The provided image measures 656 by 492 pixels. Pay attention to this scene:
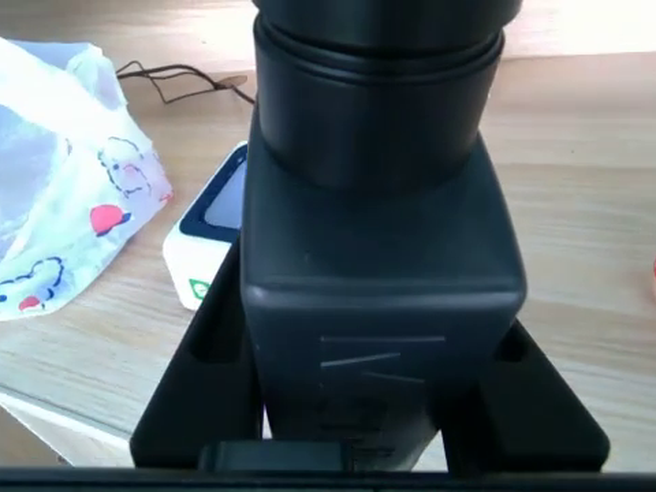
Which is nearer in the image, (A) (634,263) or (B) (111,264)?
(A) (634,263)

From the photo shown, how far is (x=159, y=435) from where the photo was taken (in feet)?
0.216

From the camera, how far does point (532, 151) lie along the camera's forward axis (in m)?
0.388

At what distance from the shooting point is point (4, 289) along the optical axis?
317 millimetres

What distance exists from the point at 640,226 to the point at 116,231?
0.372 meters

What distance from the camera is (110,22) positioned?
0.669 metres

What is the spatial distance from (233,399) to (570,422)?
0.053 metres

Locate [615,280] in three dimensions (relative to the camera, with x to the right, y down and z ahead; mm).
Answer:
(169, 21, 270)

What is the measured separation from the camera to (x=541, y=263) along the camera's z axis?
0.289 metres

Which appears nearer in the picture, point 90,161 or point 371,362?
point 371,362

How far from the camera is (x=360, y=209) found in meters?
0.064

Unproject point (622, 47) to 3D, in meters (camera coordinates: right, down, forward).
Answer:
(0.310, -0.210, 0.482)

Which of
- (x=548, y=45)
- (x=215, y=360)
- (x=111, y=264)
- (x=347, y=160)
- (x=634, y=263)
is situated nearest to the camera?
(x=347, y=160)

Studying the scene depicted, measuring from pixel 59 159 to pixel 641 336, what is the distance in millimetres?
571

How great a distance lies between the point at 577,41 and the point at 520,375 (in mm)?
531

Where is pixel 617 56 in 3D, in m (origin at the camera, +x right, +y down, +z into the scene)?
(0.305, -0.200, 0.483)

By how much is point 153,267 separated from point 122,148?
0.119 metres

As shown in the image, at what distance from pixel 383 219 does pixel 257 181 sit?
0.064ft

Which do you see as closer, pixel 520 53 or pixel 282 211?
pixel 282 211

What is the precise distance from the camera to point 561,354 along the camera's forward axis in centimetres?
23.8

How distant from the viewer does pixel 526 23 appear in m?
0.491

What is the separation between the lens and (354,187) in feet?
0.211

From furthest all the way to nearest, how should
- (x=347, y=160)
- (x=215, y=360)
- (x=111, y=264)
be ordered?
1. (x=111, y=264)
2. (x=215, y=360)
3. (x=347, y=160)
